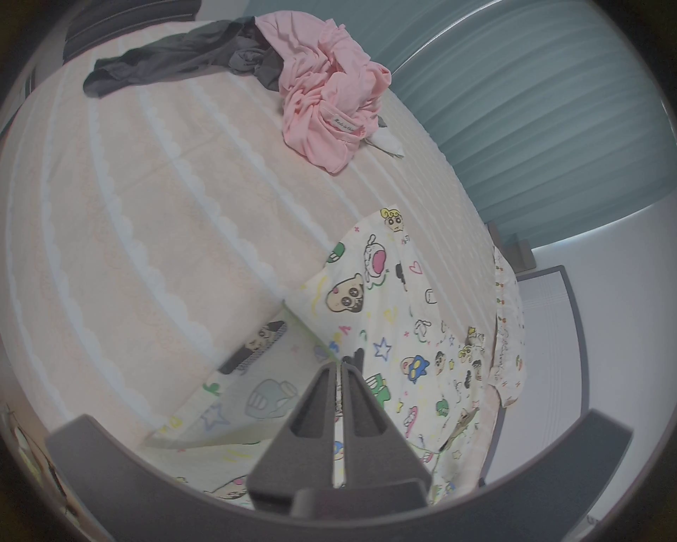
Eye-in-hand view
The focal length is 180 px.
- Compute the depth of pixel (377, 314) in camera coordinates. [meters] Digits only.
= 0.216
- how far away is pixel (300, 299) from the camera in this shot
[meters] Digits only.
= 0.168
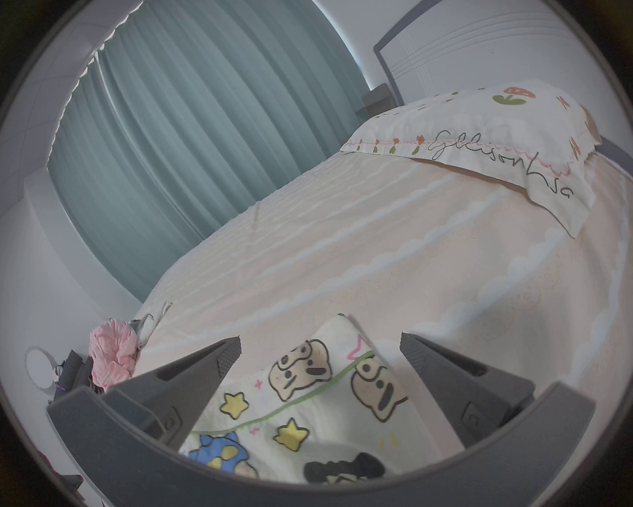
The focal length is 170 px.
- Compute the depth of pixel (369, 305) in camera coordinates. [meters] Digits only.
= 0.124
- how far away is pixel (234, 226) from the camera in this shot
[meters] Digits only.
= 0.717
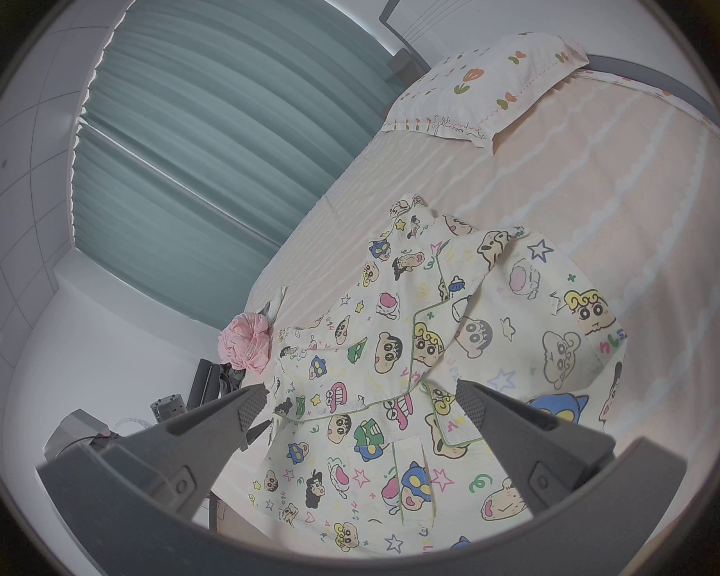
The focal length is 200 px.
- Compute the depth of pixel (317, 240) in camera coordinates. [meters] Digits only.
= 0.766
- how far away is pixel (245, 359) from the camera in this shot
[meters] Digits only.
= 0.585
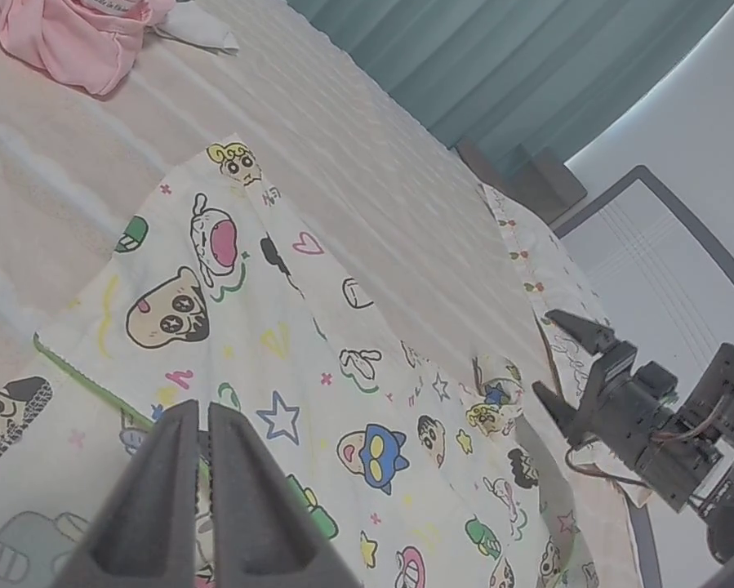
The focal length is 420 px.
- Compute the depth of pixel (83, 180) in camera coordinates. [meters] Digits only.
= 0.193
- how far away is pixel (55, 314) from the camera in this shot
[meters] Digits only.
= 0.150
